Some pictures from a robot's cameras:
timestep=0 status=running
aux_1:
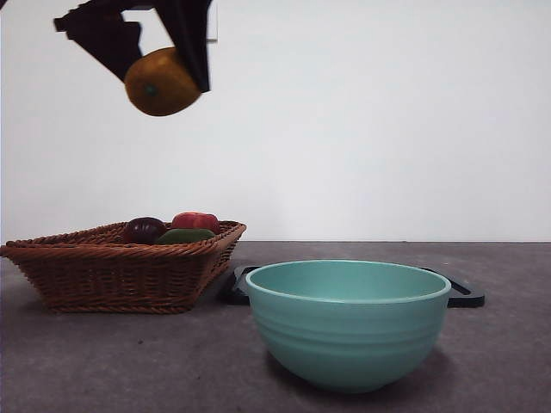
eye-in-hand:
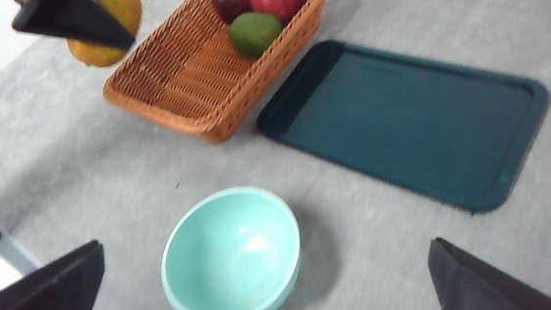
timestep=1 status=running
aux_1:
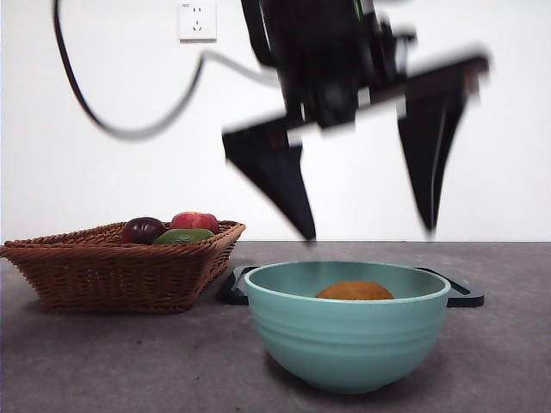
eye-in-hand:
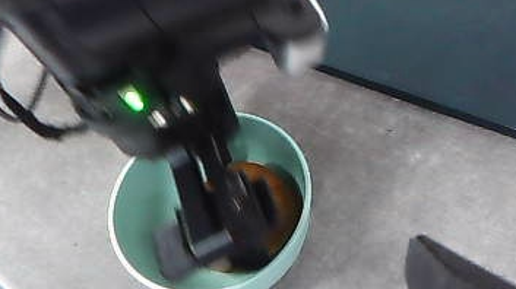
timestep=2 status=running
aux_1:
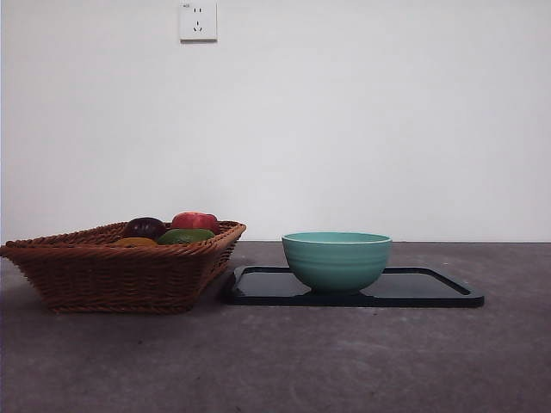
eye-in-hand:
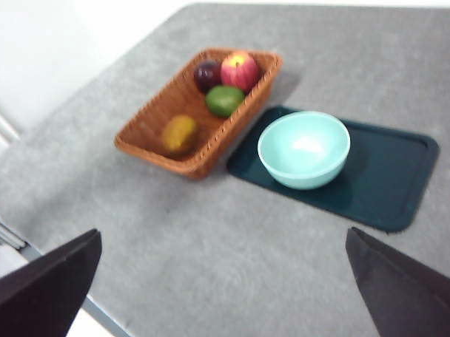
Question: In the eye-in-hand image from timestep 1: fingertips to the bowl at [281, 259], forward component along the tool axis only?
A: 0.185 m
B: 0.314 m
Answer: A: 0.185 m

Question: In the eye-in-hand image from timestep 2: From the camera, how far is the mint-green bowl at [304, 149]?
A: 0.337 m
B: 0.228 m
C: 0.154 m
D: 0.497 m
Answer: D: 0.497 m

